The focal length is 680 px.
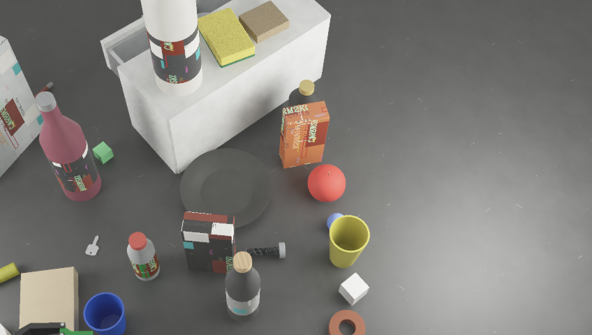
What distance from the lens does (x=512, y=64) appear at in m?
1.619

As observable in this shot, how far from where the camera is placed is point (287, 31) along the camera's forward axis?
4.473 ft

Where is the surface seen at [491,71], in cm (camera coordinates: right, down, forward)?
(46.0, -22.6, 160.4)

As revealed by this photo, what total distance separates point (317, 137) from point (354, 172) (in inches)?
5.37

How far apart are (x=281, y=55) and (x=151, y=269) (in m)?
0.487

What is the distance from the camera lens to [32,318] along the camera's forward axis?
120.8cm

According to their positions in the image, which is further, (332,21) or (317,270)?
(332,21)

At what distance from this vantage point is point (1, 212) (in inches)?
53.02

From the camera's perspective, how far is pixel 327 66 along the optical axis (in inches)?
62.22

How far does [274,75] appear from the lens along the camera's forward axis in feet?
4.601

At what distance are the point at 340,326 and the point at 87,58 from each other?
0.826 m

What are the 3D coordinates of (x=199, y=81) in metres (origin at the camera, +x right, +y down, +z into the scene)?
(-0.180, -0.161, 1.270)

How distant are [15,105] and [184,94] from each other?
34.2 centimetres

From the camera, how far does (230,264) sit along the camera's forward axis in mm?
1268

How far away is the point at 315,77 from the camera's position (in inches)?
60.82

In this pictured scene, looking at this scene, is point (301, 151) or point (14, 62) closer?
point (14, 62)
